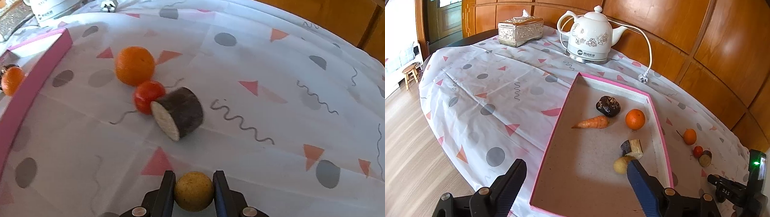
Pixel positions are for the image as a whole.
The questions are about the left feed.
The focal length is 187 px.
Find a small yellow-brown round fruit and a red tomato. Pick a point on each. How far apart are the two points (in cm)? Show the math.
Small yellow-brown round fruit: pixel (194, 194), depth ~ 10.1 cm
Red tomato: pixel (148, 96), depth ~ 14.9 cm
Gap in the image plane ~ 7.3 cm
Depth gap = 14.9 - 10.1 = 4.8 cm
Total distance = sqrt(gap in the image plane**2 + depth gap**2) = sqrt(7.3**2 + 4.8**2) = 8.7 cm
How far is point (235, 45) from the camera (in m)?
0.227
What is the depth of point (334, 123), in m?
0.172
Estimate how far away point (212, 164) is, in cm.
14.1
